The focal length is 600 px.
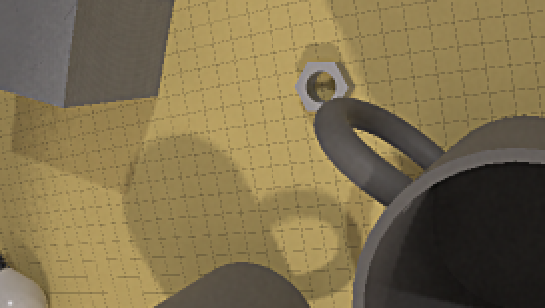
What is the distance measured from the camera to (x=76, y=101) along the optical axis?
22.6cm

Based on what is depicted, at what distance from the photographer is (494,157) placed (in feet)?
0.406

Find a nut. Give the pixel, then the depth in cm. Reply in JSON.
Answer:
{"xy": [314, 73], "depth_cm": 23.3}

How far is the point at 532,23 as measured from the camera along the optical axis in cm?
20.5

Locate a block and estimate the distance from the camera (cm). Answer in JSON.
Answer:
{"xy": [58, 41], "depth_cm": 21.7}

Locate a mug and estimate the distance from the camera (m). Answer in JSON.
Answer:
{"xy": [508, 277], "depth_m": 0.217}

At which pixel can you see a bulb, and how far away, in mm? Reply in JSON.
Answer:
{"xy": [10, 297], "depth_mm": 303}

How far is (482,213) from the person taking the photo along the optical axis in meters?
0.218
